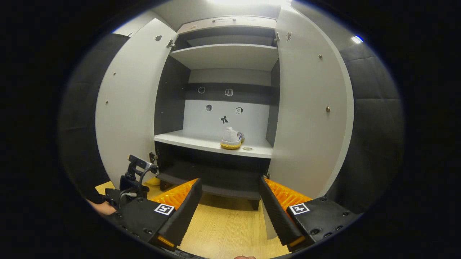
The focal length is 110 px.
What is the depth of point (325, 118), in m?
0.113
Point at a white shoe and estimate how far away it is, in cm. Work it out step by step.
Pixel: (232, 139)
Endpoints: (222, 135), (240, 144)
Span in the image = sqrt((240 - 222)^2 + (144 - 135)^2) = 20 px
Actual span: about 6.7 cm
Distance = focal length * actual span / span in the image = 110 * 6.7 / 20 = 36.9 cm
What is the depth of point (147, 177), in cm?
31.7
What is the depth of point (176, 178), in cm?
39.1
